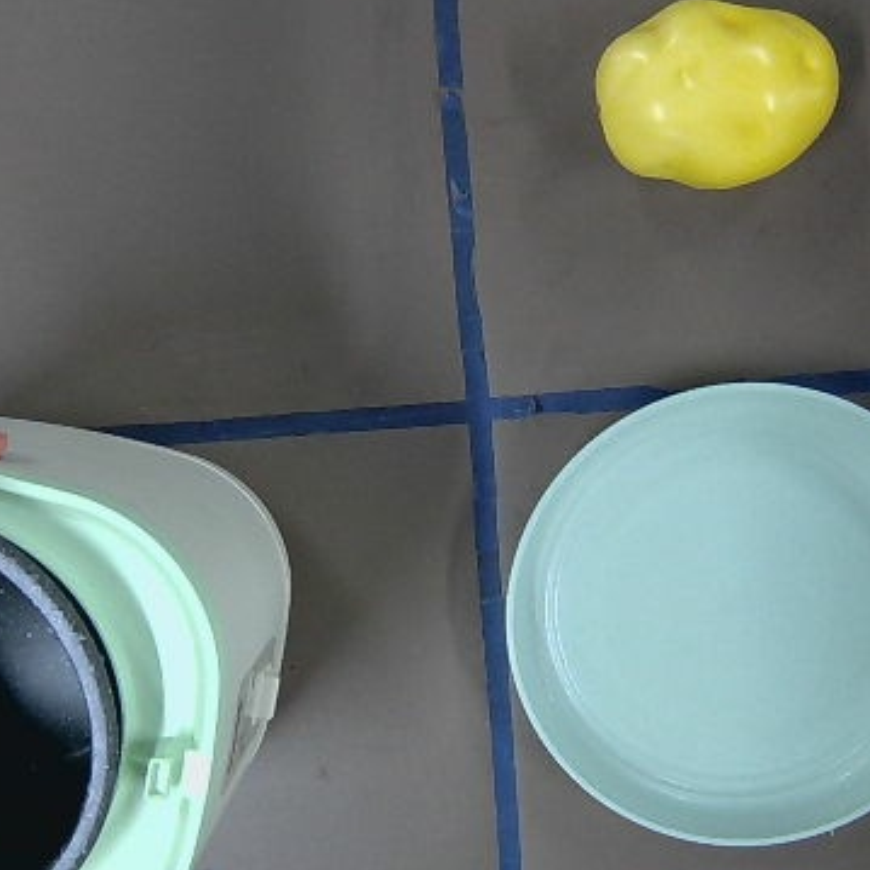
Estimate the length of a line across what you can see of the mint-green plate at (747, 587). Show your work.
Actual size ≈ 20.4 cm
Edges: (747, 384), (747, 844)
Size in the image = 844 - 384 = 460 px
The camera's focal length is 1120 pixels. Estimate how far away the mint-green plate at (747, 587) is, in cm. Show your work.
Distance = focal length · actual size / size in the image = 1120 · 20.4 / 460 = 49.7 cm
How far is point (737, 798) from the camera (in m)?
0.499
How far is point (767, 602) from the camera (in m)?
0.490
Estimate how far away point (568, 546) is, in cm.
48.4
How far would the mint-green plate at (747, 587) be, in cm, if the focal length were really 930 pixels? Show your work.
Distance = focal length · actual size / size in the image = 930 · 20.4 / 460 = 41.2 cm
